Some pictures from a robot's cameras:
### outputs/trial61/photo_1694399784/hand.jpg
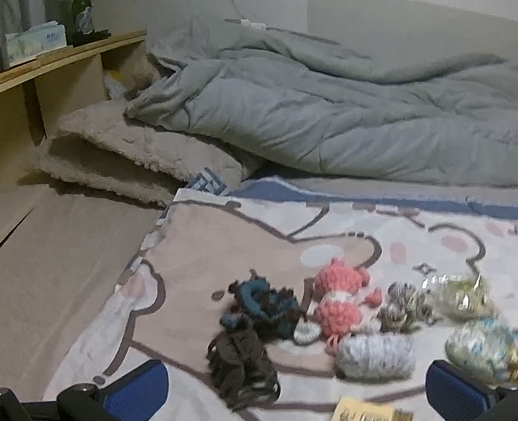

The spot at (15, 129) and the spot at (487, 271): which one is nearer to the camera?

the spot at (487, 271)

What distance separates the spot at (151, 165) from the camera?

0.737 meters

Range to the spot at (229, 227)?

0.624 meters

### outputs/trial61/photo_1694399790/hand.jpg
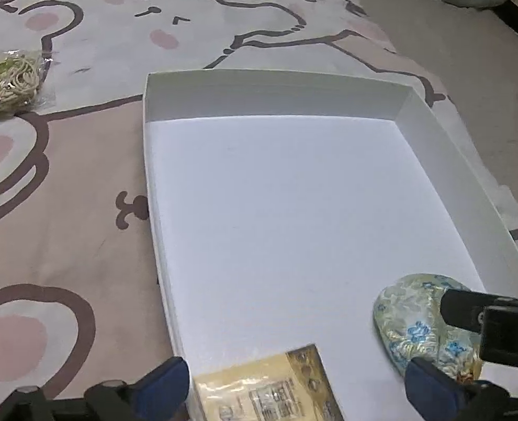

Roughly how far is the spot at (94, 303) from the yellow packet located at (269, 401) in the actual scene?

0.125 meters

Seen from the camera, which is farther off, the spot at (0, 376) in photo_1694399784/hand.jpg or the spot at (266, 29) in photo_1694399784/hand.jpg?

the spot at (266, 29) in photo_1694399784/hand.jpg

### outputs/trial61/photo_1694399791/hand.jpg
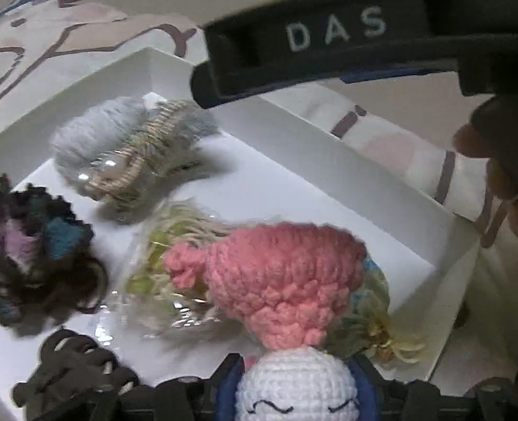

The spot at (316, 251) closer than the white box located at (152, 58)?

yes

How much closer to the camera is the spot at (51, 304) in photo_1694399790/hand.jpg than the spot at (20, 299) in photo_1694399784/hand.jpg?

0.294 meters

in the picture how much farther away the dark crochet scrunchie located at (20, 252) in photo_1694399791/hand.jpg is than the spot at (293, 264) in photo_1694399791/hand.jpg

0.053 meters

